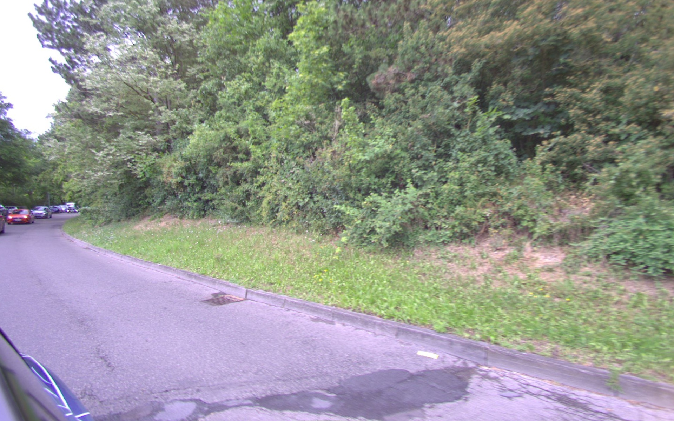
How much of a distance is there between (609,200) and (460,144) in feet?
8.16

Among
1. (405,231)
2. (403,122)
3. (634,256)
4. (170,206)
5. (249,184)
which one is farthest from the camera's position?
(170,206)

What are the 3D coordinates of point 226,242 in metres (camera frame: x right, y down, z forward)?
(-2.58, 0.81, 8.62)

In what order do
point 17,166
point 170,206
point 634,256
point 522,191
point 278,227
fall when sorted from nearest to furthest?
point 634,256 < point 522,191 < point 278,227 < point 170,206 < point 17,166

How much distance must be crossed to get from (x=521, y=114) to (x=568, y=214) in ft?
9.13

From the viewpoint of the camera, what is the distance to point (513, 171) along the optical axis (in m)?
6.15

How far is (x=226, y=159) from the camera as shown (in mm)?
11355

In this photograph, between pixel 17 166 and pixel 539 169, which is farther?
pixel 17 166

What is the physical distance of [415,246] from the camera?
6018mm

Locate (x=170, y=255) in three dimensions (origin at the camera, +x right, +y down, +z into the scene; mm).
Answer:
(-3990, 1114, 8671)

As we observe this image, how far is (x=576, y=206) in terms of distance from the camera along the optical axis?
5347 millimetres

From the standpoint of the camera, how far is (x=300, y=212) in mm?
8703

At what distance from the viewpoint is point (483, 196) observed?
602 centimetres

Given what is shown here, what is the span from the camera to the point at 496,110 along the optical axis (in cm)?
610

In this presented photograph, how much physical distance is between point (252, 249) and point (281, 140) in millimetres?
3777

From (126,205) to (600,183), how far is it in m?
21.0

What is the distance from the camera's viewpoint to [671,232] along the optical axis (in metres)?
3.96

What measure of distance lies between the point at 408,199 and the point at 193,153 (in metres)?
10.5

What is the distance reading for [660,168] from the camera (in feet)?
14.3

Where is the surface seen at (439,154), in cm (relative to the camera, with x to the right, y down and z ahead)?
(206, -101, 670)

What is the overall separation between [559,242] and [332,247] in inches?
144

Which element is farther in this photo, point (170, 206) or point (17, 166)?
point (17, 166)

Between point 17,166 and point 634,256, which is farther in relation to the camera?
point 17,166
